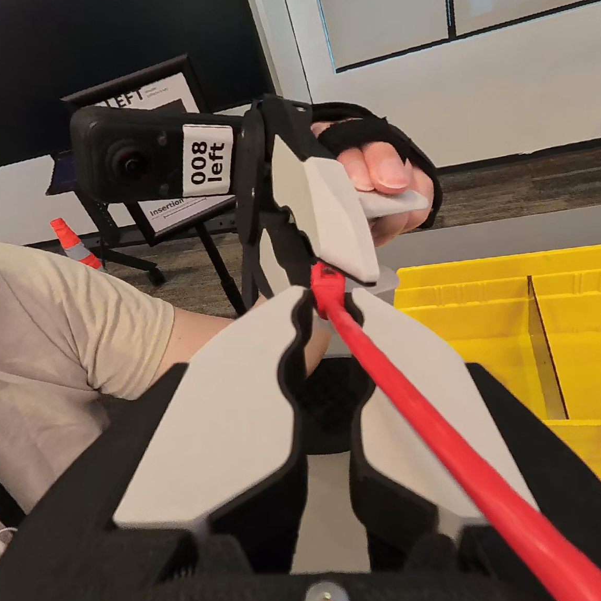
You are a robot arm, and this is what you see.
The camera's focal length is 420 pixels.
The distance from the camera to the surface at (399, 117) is 2.7 m.
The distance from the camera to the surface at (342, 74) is 2.6 m.
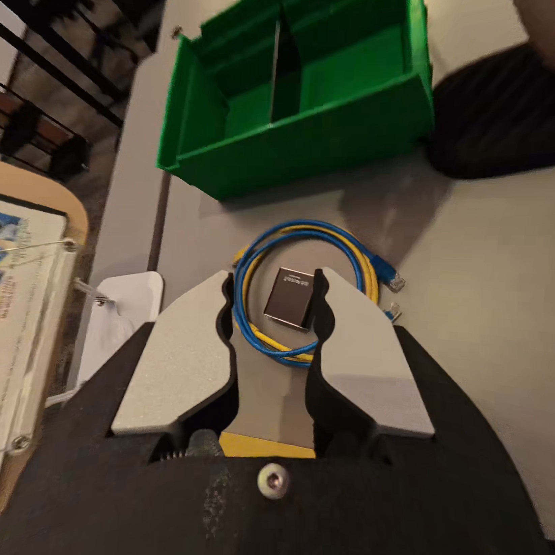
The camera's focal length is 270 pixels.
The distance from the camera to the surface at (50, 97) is 3.1 m.
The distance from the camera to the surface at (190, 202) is 0.4 m.
